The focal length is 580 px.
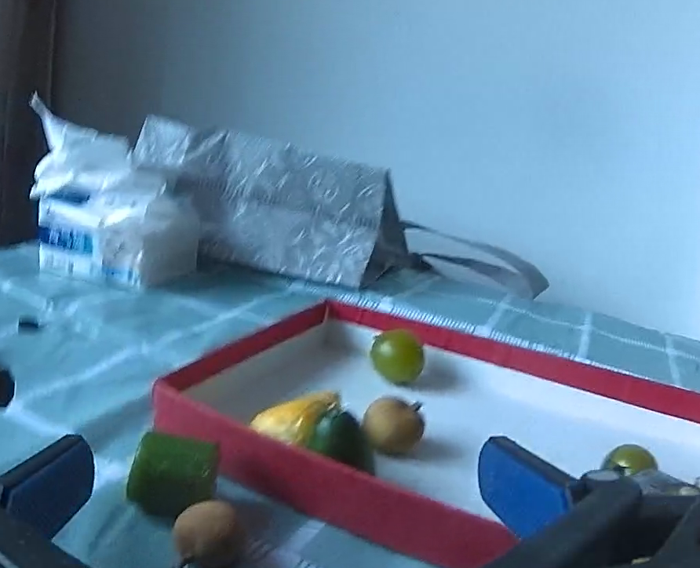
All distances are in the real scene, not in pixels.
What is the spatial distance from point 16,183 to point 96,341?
84.7 cm

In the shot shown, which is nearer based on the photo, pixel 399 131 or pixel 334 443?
pixel 334 443

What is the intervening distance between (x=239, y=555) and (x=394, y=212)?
43.0 centimetres

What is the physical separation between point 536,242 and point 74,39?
3.135ft

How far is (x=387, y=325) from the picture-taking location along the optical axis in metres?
0.413

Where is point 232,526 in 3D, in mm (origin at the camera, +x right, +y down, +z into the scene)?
(-42, 89, 199)

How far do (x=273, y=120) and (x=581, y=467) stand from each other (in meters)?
0.750

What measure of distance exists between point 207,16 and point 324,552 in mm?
925

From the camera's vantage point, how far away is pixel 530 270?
0.620 meters

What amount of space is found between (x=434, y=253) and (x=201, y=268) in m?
0.292

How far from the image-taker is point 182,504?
0.213m

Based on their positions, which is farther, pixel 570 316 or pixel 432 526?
pixel 570 316

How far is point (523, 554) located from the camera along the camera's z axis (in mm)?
68

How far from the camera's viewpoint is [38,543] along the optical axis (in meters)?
0.064

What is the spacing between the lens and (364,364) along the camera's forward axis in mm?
398

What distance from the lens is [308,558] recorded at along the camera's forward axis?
214 mm

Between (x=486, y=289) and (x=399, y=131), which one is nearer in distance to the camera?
(x=486, y=289)

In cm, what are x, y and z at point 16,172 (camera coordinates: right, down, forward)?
(-66.3, -22.9, 102.3)

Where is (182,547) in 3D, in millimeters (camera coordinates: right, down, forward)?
(-59, 96, 191)

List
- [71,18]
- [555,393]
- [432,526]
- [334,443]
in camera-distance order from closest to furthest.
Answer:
[432,526]
[334,443]
[555,393]
[71,18]

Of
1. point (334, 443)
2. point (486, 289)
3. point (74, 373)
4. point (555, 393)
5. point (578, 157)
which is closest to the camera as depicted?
point (334, 443)

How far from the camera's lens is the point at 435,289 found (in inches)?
23.97

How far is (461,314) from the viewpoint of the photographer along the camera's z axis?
54.0 centimetres
